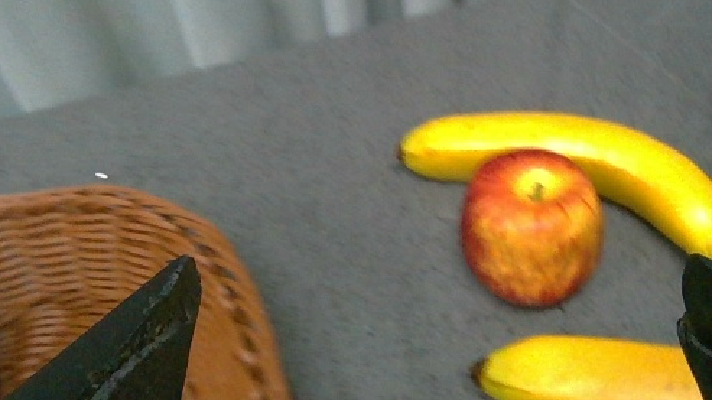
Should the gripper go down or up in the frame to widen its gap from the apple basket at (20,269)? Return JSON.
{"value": "up"}
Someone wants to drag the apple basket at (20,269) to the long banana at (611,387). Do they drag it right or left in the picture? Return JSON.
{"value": "right"}
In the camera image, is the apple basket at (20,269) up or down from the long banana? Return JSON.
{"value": "up"}
